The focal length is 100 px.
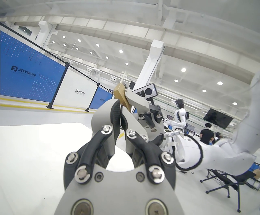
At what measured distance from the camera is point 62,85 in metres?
2.310

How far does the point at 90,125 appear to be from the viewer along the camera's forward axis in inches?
95.05

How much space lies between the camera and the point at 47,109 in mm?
2051

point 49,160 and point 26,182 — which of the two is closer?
point 26,182

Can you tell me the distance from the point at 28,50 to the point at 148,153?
230.0 centimetres

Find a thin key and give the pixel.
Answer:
[121, 112]

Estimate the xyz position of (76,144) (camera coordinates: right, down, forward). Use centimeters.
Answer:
(-22.0, 16.9, 45.0)

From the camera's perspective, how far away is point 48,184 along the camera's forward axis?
0.755 ft

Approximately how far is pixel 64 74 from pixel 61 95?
0.529 m

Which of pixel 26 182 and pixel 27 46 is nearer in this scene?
pixel 26 182

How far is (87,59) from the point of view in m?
6.016

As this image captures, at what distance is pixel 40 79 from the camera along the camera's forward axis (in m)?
1.801

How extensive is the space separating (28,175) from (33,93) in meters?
2.230

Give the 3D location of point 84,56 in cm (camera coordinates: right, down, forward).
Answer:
(-245.3, -331.2, 602.2)

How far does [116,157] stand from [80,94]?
284.5 centimetres

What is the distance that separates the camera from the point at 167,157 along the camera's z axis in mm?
69

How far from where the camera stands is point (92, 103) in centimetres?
368.0

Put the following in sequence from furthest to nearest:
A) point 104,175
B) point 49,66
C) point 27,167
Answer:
point 49,66 → point 27,167 → point 104,175
